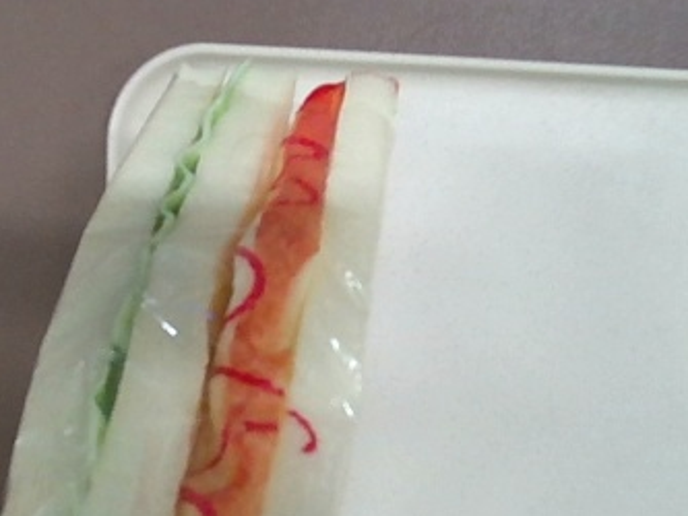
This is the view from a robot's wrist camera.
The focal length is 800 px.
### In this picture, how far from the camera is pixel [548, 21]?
Approximately 28.8 centimetres.

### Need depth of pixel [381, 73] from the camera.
I'd estimate 28.9 centimetres.

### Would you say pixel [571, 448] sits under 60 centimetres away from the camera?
Yes

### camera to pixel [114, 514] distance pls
It's roughly 10.1 centimetres from the lens.

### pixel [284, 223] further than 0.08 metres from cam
Yes

